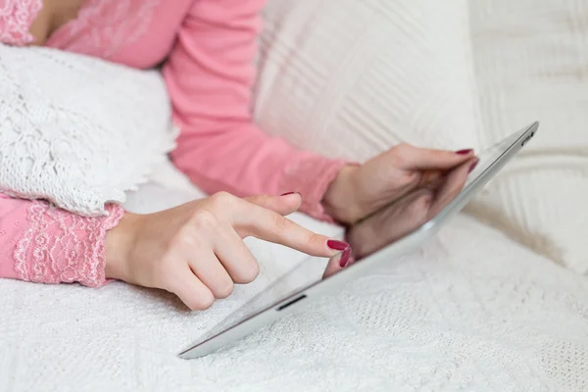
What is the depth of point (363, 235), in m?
0.474
